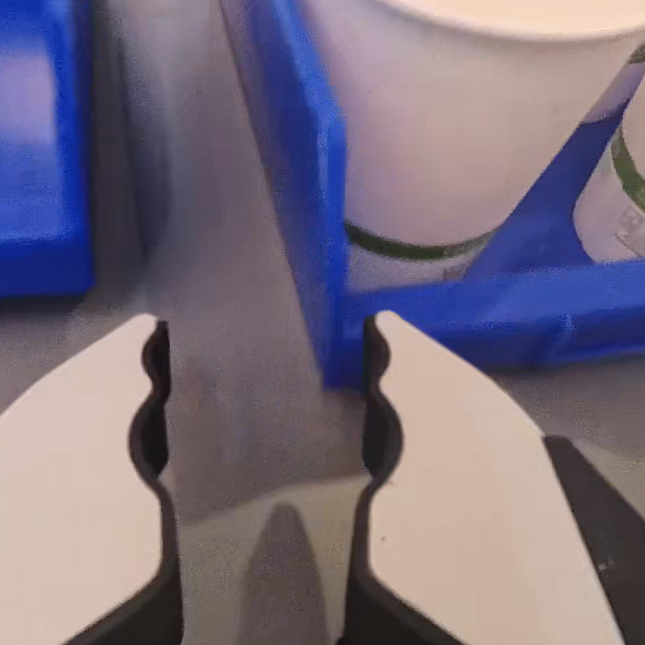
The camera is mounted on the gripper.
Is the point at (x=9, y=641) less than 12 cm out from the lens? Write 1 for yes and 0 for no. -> 1
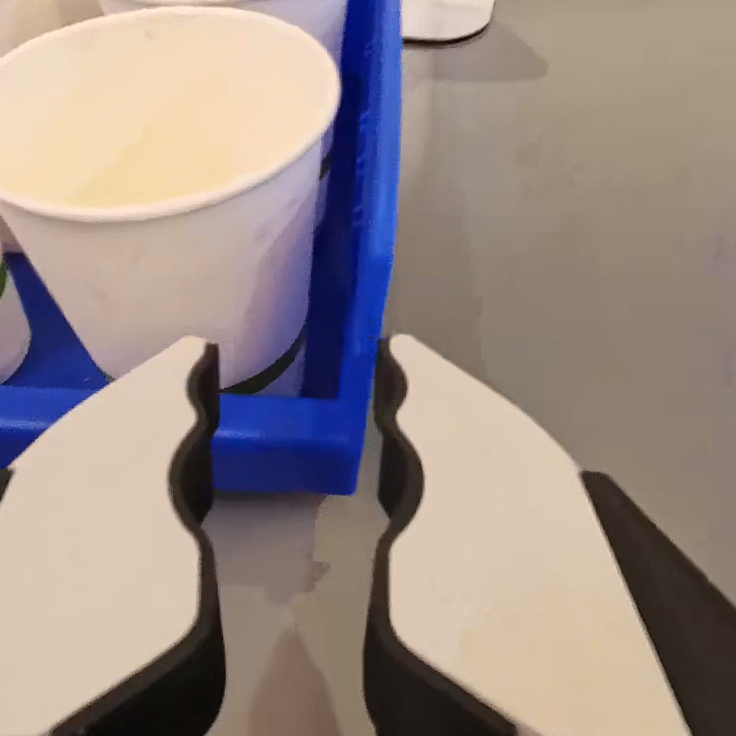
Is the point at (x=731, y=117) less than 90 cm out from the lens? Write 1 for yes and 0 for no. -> 1
